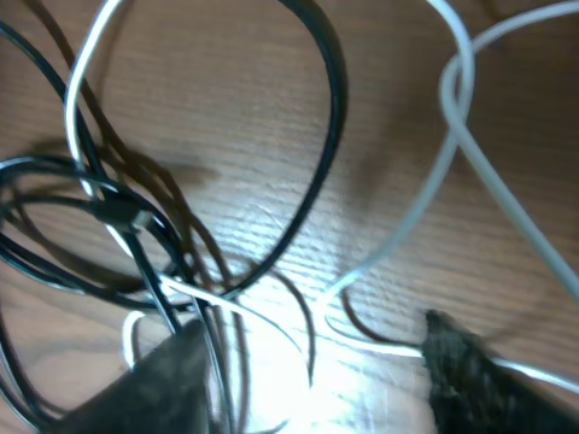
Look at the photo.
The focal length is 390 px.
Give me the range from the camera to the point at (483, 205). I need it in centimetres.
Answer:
13.9 cm, roughly.
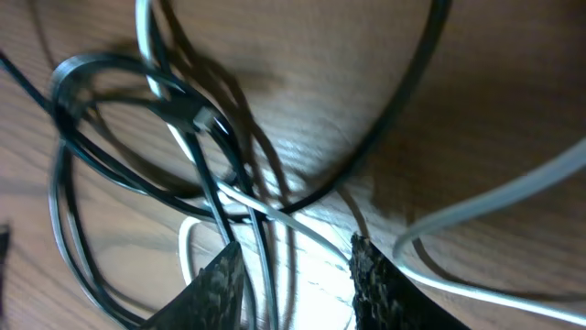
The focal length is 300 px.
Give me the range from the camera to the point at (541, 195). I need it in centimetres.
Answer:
9.4 cm, roughly.
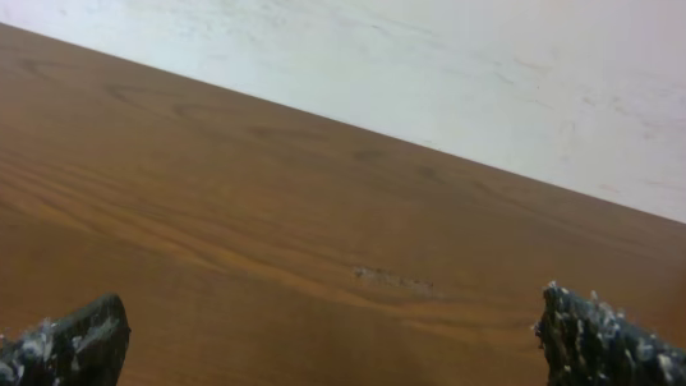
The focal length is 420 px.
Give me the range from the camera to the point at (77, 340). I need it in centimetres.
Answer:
7.5 cm, roughly.
